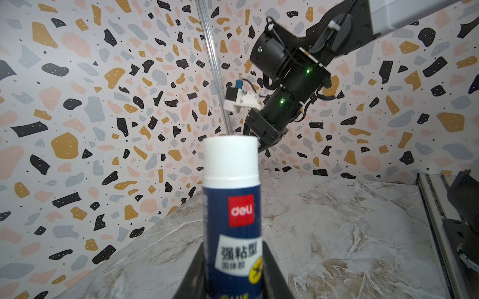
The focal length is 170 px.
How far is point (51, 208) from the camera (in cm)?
43.8
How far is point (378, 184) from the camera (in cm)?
53.4
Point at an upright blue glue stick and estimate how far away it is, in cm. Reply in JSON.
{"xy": [230, 206], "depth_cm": 6.2}
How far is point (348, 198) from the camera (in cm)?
50.5
